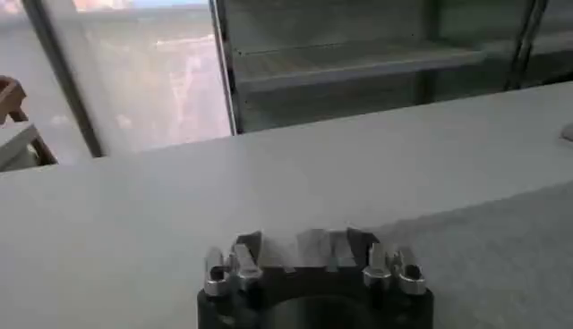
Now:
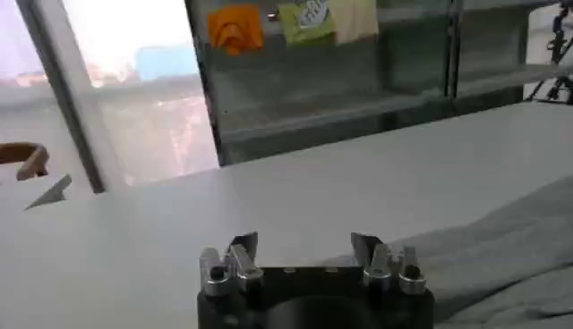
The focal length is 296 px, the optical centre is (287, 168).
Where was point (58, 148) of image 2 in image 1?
[39, 85]
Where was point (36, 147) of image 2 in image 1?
[8, 83]
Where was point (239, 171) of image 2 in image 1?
[281, 141]
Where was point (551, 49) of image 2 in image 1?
out of view
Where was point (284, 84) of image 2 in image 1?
[311, 23]
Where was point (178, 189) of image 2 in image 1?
[191, 166]
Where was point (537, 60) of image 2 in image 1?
out of view
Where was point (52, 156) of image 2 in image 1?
[29, 96]
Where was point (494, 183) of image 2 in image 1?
out of view
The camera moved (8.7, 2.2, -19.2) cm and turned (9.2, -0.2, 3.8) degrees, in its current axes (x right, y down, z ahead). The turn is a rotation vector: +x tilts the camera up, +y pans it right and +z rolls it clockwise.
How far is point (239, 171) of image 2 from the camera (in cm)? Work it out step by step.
Same point in image 1: (281, 141)
Lens distortion: small
With the camera's turn undone = (281, 141) rotated by (-9.2, 0.2, -3.8) degrees = (282, 189)
Disparity in x = 282 − 239 = 43 px
Pixels from centre = 282 − 287 = -5 px
Depth = (focal length × move right − pixels from centre × move ahead) ÷ disparity = (296 × 8.7 − (-5) × (-19.2)) ÷ 43 = (2575.2 − 96) ÷ 43 = 2479.2 ÷ 43 = 57.7 cm
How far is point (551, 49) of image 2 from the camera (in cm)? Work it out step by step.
Same point in image 1: out of view, so can't triangulate
Depth by eye ≈ 185.6 cm
